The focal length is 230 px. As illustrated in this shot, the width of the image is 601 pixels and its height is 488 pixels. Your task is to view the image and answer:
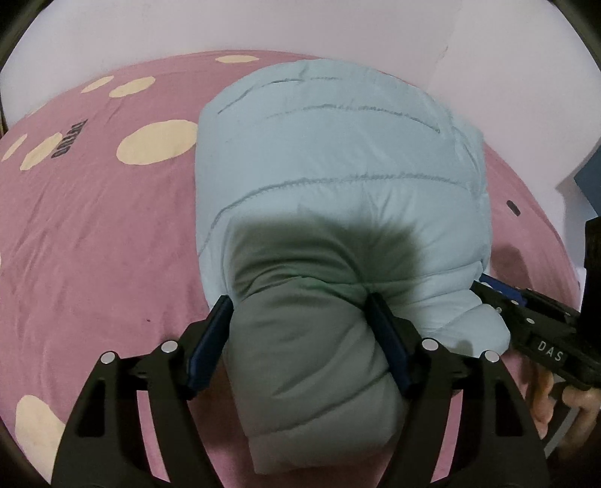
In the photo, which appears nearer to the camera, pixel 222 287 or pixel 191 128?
pixel 222 287

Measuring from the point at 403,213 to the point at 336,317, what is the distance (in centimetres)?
5.7

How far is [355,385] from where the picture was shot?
70mm

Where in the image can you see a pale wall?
[300,26]

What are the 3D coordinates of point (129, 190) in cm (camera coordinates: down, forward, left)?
(-5.0, 15.5, 15.2)

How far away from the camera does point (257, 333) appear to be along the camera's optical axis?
84 millimetres

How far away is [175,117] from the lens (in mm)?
224

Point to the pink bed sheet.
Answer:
(94, 244)

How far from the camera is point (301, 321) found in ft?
0.277

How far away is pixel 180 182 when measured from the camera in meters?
0.172

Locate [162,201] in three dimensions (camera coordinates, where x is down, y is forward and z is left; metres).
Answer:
(-0.037, 0.158, 0.114)

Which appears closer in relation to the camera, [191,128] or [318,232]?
[318,232]

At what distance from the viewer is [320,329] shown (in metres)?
0.084

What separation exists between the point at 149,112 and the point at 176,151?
0.447 ft

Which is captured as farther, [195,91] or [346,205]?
[195,91]

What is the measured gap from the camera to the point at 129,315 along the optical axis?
0.108m

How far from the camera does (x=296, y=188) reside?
9.6 centimetres

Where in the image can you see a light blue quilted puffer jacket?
(331, 169)

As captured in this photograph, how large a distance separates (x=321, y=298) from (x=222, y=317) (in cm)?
4.3

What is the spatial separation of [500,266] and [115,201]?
0.400 metres
